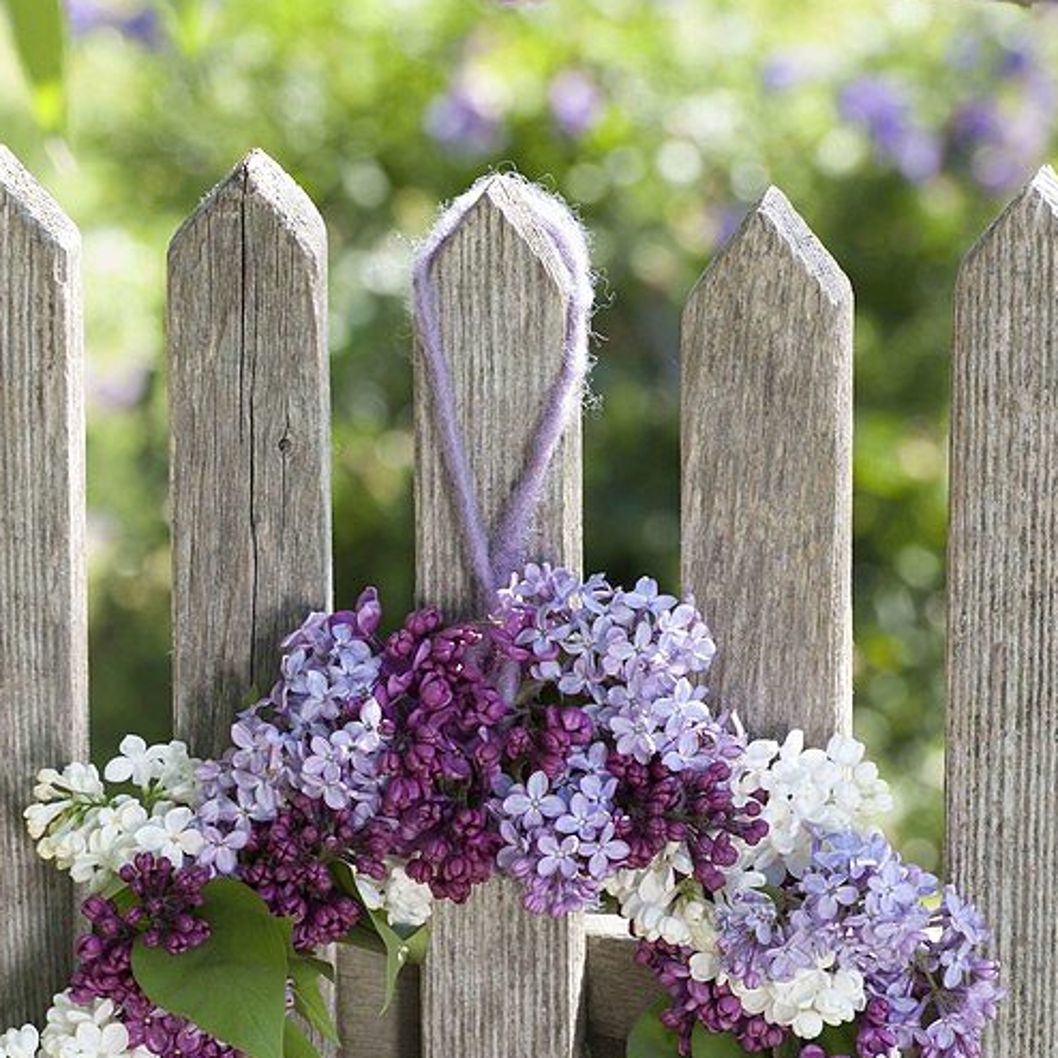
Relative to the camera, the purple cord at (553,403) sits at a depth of 1.37 m.
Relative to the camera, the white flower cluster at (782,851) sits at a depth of 1.35 m.
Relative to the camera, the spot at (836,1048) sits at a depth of 1.36 m.
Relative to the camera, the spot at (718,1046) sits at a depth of 1.37 m.
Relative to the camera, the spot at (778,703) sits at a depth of 1.39 m.
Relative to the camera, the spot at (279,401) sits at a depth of 1.38 m.
